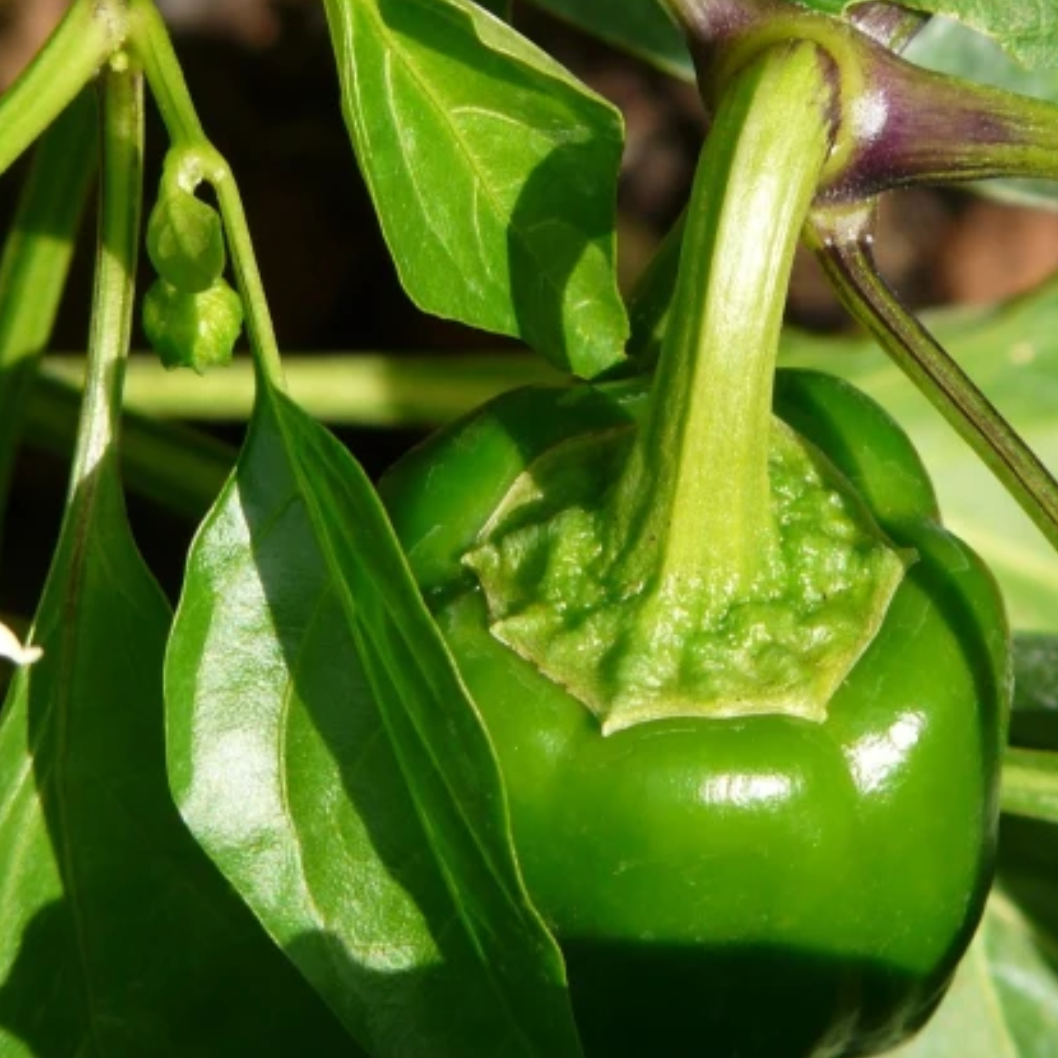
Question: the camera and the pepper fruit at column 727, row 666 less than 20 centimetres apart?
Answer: No.

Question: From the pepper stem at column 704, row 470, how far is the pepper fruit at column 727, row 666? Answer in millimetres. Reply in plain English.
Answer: Taking depth into account, the pepper stem at column 704, row 470 and the pepper fruit at column 727, row 666 are 21 millimetres apart.

